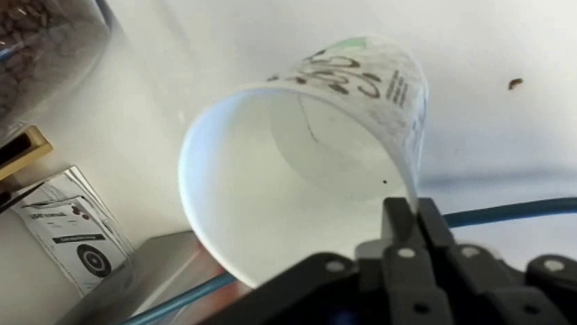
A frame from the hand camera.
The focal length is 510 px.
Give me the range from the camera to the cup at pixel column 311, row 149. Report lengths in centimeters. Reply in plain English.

Seen from the camera, the cup at pixel column 311, row 149 lies at a depth of 23.6 centimeters.

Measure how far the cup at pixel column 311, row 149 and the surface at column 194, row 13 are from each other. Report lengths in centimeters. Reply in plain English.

The straight-line distance between the cup at pixel column 311, row 149 and the surface at column 194, row 13 is 15.4 centimeters.

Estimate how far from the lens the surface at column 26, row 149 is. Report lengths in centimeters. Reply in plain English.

The surface at column 26, row 149 is at a depth of 47.2 centimeters.

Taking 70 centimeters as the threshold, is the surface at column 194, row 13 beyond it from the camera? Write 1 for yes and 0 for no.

0

